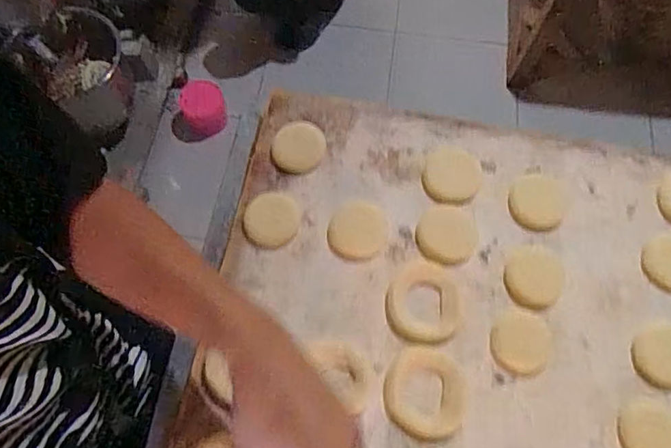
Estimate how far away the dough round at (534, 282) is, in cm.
49.8
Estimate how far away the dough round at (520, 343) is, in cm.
47.3
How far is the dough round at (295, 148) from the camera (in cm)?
54.5
